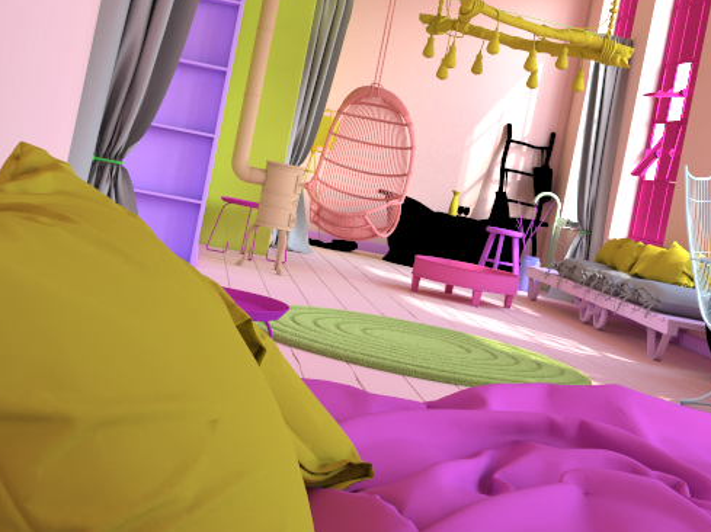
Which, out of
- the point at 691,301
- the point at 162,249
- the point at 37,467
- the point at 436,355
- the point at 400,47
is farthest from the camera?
the point at 400,47

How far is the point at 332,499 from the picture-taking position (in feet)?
6.96

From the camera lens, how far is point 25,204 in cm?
154

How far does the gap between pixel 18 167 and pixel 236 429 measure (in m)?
0.69

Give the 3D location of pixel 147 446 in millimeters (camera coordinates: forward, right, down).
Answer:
(1322, -210, 182)

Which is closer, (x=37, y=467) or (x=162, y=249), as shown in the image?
(x=37, y=467)

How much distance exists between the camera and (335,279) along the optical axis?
10.2 meters

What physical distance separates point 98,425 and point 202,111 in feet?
26.3

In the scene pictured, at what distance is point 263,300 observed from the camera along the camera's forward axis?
3928mm

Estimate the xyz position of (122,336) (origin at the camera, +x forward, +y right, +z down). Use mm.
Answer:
(1343, -239, 72)

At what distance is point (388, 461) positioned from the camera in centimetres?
239

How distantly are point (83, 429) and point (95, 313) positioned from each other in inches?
4.8

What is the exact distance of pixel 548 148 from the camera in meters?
14.7

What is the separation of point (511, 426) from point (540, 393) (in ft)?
1.18

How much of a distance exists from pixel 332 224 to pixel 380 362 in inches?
185

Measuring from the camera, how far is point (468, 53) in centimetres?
1459

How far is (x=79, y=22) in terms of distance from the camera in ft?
12.3

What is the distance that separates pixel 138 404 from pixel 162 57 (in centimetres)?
330

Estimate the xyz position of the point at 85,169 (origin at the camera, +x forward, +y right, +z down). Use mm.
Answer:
(4271, -891, -320)

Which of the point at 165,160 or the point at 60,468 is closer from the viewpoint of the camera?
the point at 60,468

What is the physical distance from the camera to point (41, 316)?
4.13ft

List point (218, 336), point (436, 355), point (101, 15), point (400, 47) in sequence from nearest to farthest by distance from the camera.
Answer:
point (218, 336) < point (101, 15) < point (436, 355) < point (400, 47)

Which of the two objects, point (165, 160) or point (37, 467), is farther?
point (165, 160)
